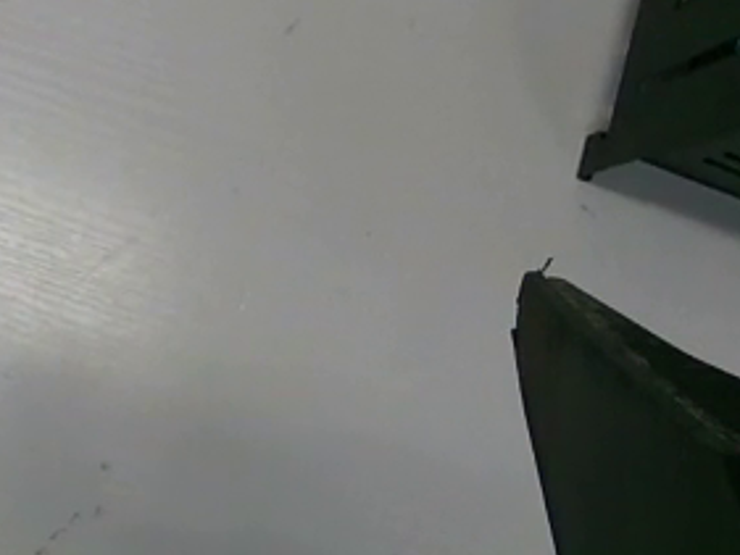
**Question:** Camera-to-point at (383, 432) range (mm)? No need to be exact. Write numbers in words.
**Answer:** four hundred seven millimetres

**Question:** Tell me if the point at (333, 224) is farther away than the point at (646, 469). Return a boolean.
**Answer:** true

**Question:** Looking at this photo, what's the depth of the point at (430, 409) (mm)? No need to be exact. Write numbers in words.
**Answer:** four hundred thirteen millimetres

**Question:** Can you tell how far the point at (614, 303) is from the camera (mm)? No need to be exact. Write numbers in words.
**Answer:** four hundred thirty-eight millimetres

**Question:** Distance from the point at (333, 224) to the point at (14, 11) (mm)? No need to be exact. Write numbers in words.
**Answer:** one hundred forty-seven millimetres

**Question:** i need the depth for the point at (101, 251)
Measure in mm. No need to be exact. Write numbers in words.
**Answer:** three hundred eighty millimetres

